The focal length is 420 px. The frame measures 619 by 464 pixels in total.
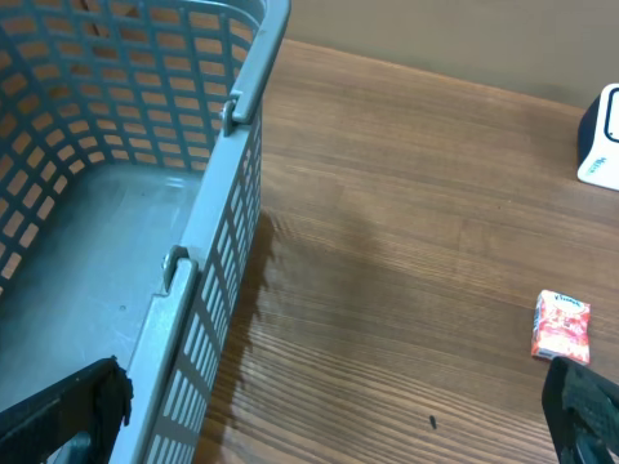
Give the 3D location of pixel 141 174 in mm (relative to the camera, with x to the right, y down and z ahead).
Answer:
(-209, -72, 534)

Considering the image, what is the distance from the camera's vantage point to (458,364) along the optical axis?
44.4 cm

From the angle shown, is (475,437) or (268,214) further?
(268,214)

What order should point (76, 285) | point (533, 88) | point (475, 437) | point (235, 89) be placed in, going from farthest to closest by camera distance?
point (533, 88) > point (76, 285) > point (475, 437) > point (235, 89)

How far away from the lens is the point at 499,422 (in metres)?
0.41

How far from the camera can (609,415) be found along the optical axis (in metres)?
0.07

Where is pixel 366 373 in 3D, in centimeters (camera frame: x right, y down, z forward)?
(6.1, 15.0, 44.1)

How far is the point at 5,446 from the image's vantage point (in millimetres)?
65

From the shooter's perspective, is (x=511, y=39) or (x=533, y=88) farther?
(x=533, y=88)

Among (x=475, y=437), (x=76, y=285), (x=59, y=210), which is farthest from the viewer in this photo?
(x=59, y=210)

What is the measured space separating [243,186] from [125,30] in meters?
0.19

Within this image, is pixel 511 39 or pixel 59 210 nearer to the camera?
pixel 59 210

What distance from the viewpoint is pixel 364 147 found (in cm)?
60.8

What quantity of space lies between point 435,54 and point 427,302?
0.44 m

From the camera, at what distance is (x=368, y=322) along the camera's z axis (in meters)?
0.47

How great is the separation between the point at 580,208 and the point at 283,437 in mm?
485

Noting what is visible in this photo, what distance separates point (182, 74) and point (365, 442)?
40.0 cm

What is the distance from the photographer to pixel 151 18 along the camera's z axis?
14.46 inches

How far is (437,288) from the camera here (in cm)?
49.1

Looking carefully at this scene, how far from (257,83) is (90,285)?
32.8 cm

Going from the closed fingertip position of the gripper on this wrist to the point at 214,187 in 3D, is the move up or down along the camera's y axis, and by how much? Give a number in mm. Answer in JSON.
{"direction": "up", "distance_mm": 57}

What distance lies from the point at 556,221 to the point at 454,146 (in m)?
0.18

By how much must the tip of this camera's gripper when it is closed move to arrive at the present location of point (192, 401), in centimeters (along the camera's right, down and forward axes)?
(-9.0, 9.0, 21.3)

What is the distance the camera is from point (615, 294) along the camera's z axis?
1.591 ft

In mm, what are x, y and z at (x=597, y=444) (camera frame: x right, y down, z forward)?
(55, 41, 76)

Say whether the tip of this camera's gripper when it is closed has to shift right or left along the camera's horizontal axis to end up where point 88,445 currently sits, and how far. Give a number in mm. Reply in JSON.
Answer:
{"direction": "left", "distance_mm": 50}

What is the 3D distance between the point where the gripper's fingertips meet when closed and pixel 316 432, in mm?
358
